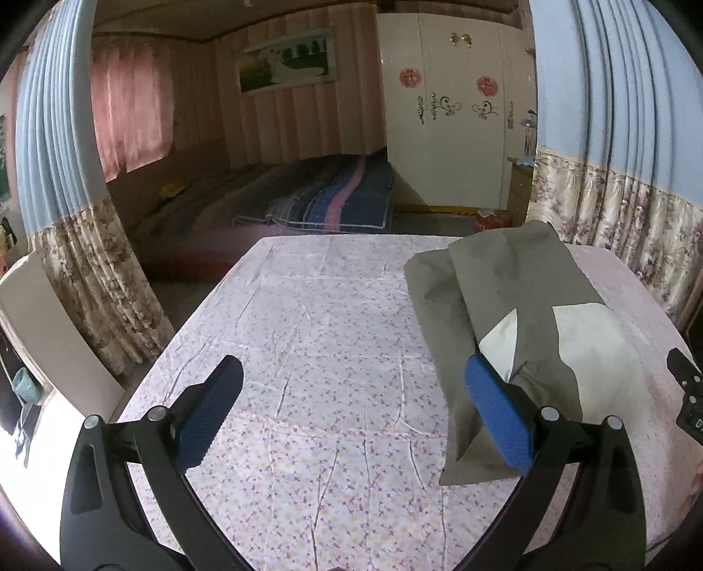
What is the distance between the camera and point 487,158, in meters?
Close to 2.278 meters.

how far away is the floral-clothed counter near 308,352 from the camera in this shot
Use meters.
I'd estimate 0.368 meters.

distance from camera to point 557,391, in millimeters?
Roughly 176 millimeters from the viewpoint.

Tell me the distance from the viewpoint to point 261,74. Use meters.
The camera is 2.517 meters from point 261,74.

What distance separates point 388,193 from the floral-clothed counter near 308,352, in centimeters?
approx 147.5 centimeters

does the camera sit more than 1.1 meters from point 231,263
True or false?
true

